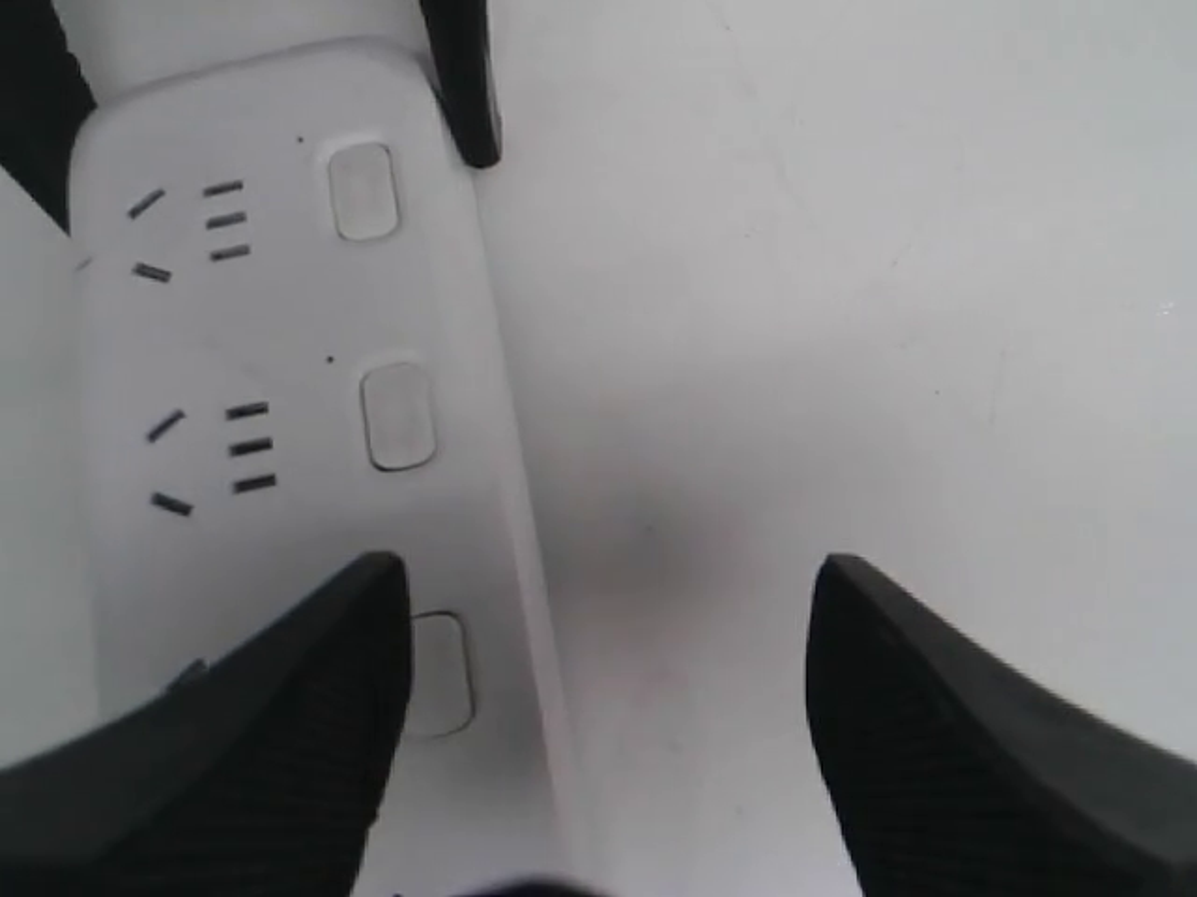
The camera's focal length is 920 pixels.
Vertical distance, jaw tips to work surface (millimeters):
49
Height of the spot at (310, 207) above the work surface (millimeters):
27
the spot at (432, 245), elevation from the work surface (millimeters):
25
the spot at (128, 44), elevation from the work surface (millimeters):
0
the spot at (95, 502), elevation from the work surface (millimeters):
26
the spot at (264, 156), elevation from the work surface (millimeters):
27
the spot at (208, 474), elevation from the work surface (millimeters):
27
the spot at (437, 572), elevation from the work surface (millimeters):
25
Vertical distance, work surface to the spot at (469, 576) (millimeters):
25
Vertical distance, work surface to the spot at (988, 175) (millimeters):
0
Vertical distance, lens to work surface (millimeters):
173
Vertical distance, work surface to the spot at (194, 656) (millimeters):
26
